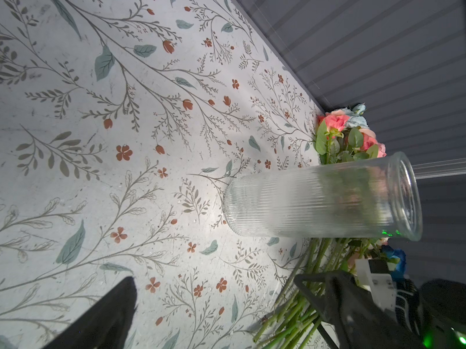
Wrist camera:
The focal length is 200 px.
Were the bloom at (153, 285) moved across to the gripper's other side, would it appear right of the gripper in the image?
yes
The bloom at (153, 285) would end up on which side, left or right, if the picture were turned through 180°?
right
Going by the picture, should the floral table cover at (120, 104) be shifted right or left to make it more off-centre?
left
